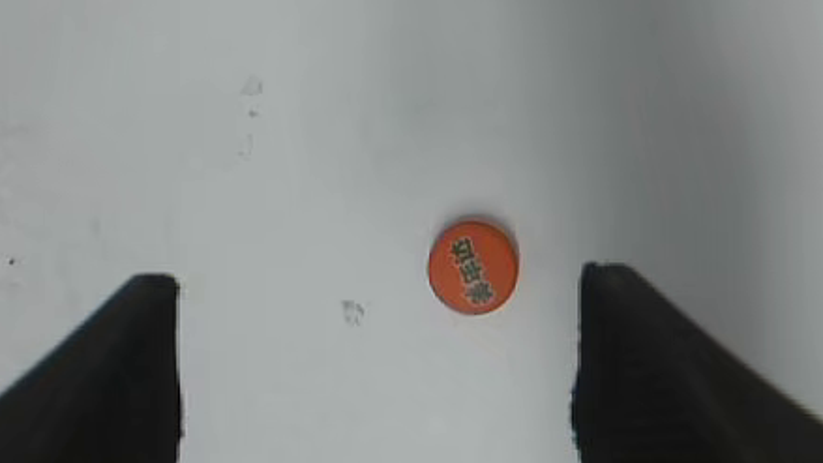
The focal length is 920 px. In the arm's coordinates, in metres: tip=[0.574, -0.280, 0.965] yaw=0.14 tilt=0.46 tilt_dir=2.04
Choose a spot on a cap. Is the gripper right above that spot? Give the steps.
Cap: at (473, 267)
Spot straight below the gripper: (456, 234)
Gap right in the image ≈ 0.006 m
Gap up in the image ≈ -0.010 m
Image right, in the arm's axes = (cos(yaw), sin(yaw)) = (cos(0.14), sin(0.14)) = (0.990, 0.140)
Image up, in the arm's axes = (-sin(yaw), cos(yaw)) = (-0.140, 0.990)
Move = gap right × image right + gap up × image up = 0.006 × (0.990, 0.140) + (-0.010) × (-0.140, 0.990) = (0.007, -0.009) m
Target = tip + move = (0.574, -0.280) + (0.007, -0.009) = (0.581, -0.289) m
Length of the move = √(0.007² + (-0.009)²) = 0.011 m
Lined up (within 0.02 m)? 0.011 < 0.02, so yes
